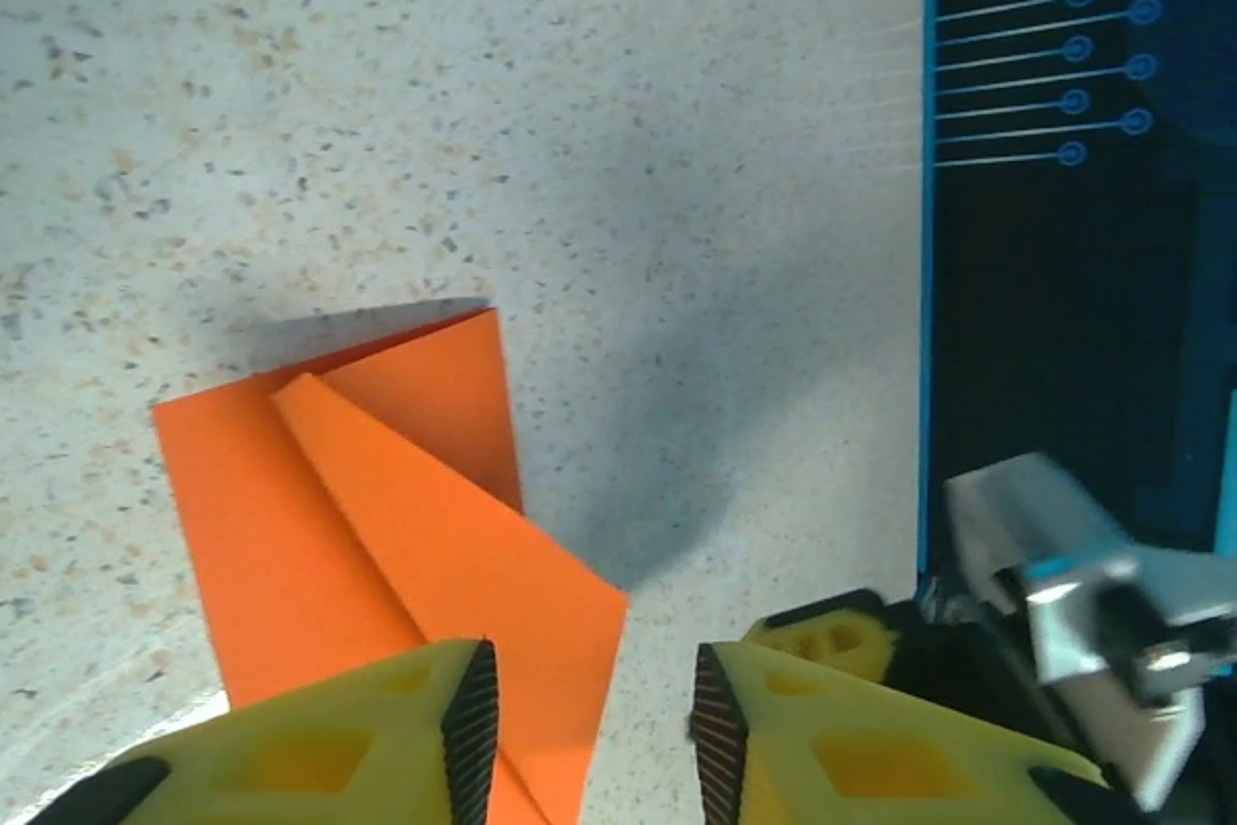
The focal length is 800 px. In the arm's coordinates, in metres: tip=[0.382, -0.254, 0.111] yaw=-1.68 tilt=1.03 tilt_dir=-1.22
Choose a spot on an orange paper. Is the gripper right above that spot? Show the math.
Orange paper: at (347, 489)
Spot straight below the gripper: (160, 543)
Offset right in the image ≈ 0.036 m
Offset up in the image ≈ 0.006 m
Image right, in the arm's axes = (cos(yaw), sin(yaw)) = (cos(-1.68), sin(-1.68)) = (-0.109, -0.994)
Image up, in the arm's axes = (-sin(yaw), cos(yaw)) = (0.994, -0.109)
Move = offset right × image right + offset up × image up = 0.036 × (-0.109, -0.994) + 0.006 × (0.994, -0.109) = (0.002, -0.036) m
New position = tip + move = (0.382, -0.254) + (0.002, -0.036) = (0.384, -0.290) m
Distance to move = √(0.002² + (-0.036)²) = 0.036 m
Lined up (within 0.02 m)? 0.036 ≥ 0.02, so no
